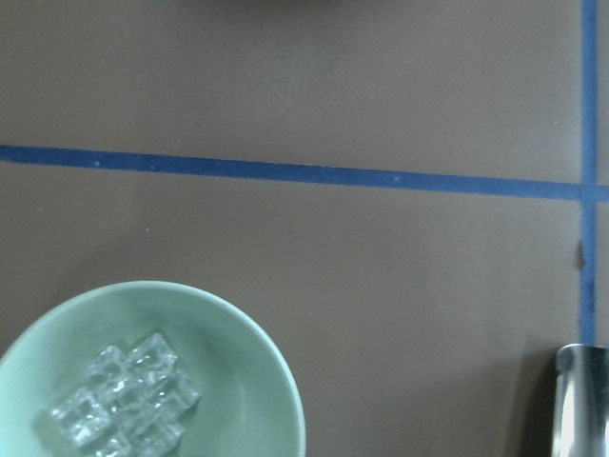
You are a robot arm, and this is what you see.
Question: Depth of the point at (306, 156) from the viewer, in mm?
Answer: about 254 mm

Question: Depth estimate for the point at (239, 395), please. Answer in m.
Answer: about 0.232 m

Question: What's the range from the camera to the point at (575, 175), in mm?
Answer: about 265 mm

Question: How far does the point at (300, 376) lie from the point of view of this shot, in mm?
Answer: about 243 mm

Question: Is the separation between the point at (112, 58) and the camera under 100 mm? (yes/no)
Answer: no

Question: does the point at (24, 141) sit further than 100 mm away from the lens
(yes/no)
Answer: yes

